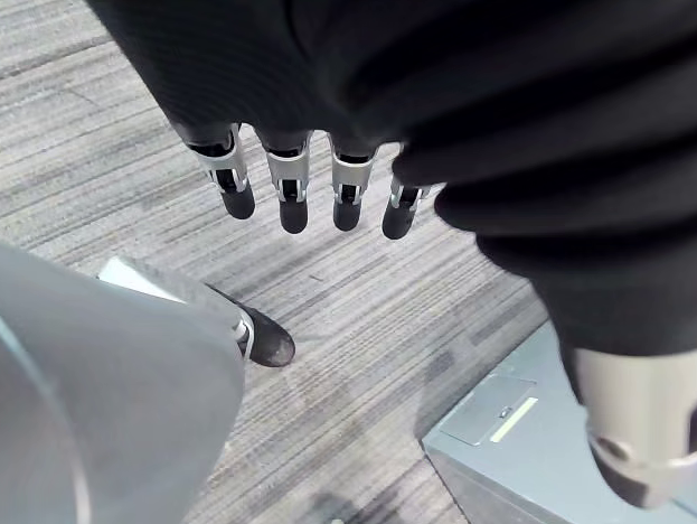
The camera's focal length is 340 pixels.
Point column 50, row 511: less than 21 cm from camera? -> Yep
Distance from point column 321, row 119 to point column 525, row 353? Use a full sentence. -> The distance from point column 525, row 353 to point column 321, row 119 is 66.4 cm.
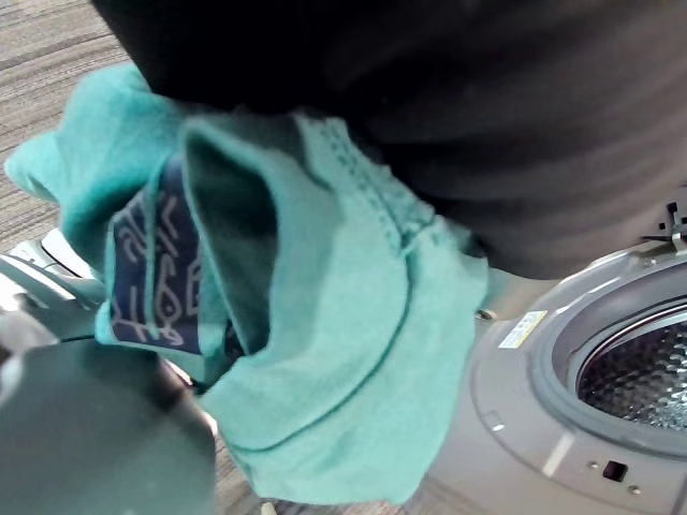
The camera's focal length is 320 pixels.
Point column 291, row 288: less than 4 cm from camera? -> Nope
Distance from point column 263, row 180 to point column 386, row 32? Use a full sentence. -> The distance from point column 386, row 32 to point column 263, row 180 is 3.1 cm.
